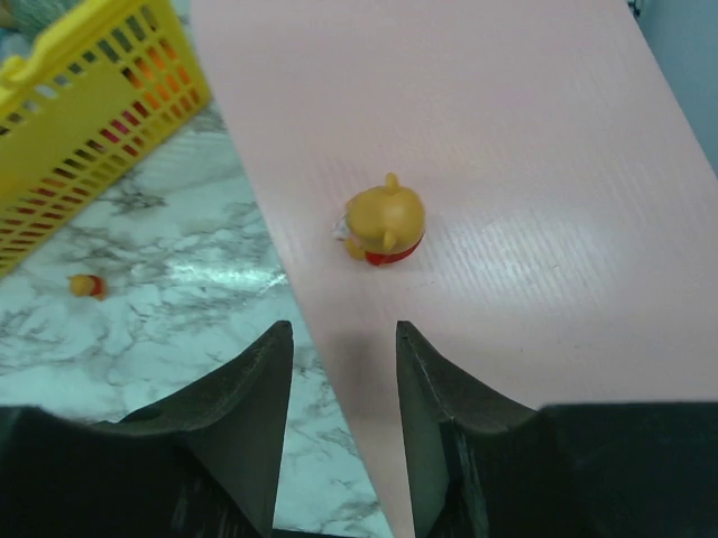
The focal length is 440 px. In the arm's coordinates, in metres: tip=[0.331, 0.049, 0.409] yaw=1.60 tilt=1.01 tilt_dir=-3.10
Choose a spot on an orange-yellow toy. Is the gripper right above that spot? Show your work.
Orange-yellow toy: pixel (384, 222)
Going straight down, the gripper lands at: (350, 329)
Gap right in the image ≈ 0.014 m
Gap up in the image ≈ 0.034 m
Image right, in the arm's axes = (cos(yaw), sin(yaw)) = (cos(1.60), sin(1.60)) = (-0.029, 1.000)
Image up, in the arm's axes = (-sin(yaw), cos(yaw)) = (-1.000, -0.029)
Move = gap right * image right + gap up * image up = 0.014 * (-0.029, 1.000) + 0.034 * (-1.000, -0.029) = (-0.034, 0.013) m
Goal = tip + move = (0.331, 0.049) + (-0.034, 0.013) = (0.297, 0.062) m
Length of the move = sqrt((-0.034)^2 + 0.013^2) = 0.036 m
Lined up (within 0.02 m)? 0.036 >= 0.02, so no
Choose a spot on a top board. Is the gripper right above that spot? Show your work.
Top board: pixel (505, 147)
Going straight down, the gripper lands at: (350, 329)
Gap right in the image ≈ 0.065 m
Gap up in the image ≈ 0.074 m
Image right, in the arm's axes = (cos(yaw), sin(yaw)) = (cos(1.60), sin(1.60)) = (-0.029, 1.000)
Image up, in the arm's axes = (-sin(yaw), cos(yaw)) = (-1.000, -0.029)
Move = gap right * image right + gap up * image up = 0.065 * (-0.029, 1.000) + 0.074 * (-1.000, -0.029) = (-0.076, 0.063) m
Goal = tip + move = (0.331, 0.049) + (-0.076, 0.063) = (0.255, 0.112) m
Length of the move = sqrt((-0.076)^2 + 0.063^2) = 0.099 m
Lined up (within 0.02 m)? 0.099 >= 0.02, so no
